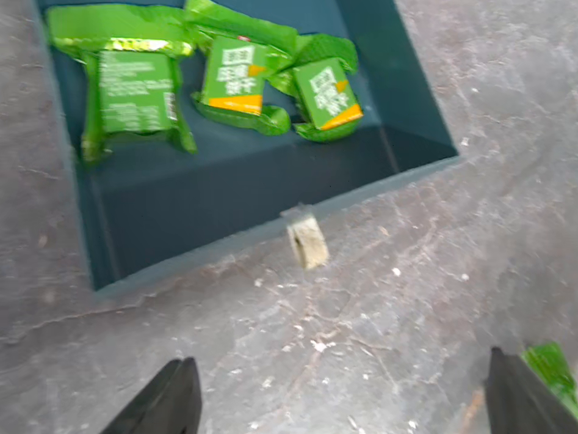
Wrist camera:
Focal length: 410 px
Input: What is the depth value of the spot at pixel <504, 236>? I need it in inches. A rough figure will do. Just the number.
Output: 11
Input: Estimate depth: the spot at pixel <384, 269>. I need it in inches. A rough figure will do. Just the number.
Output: 10
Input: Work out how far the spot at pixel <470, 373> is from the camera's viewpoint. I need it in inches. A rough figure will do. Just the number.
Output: 10
